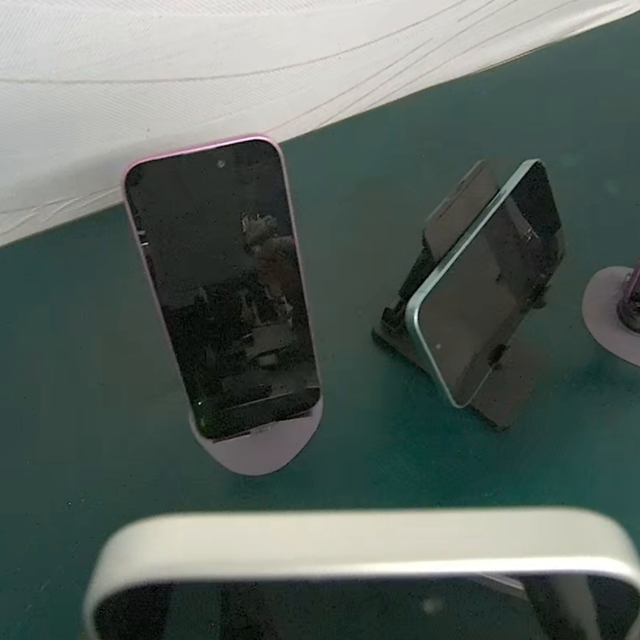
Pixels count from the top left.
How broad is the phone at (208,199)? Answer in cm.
7.0 cm.
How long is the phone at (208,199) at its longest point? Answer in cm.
14.3 cm.
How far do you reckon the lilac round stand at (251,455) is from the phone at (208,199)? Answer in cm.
16.9 cm.
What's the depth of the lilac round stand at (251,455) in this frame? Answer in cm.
34.9 cm.
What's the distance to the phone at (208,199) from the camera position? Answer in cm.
24.5 cm.
